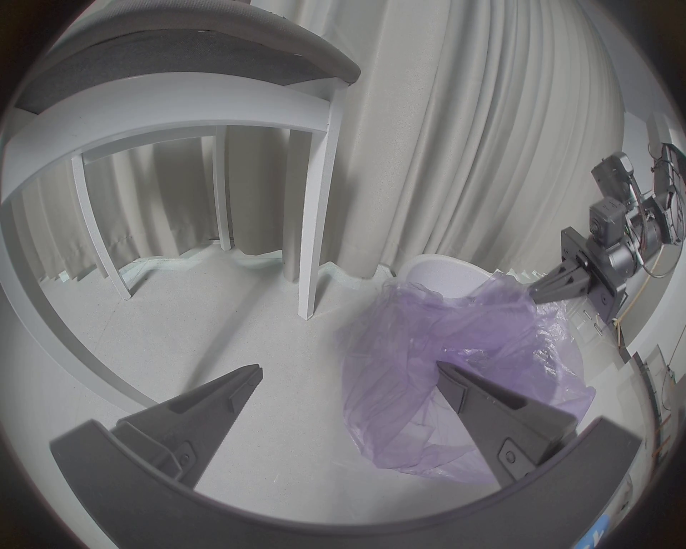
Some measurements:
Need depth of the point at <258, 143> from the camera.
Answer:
Roughly 0.34 metres.
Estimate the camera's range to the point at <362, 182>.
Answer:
Roughly 0.41 metres.
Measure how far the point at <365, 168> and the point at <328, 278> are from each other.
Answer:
Roughly 0.31 metres.
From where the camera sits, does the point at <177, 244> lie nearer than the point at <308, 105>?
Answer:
No.
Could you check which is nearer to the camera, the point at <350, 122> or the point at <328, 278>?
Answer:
The point at <350, 122>.
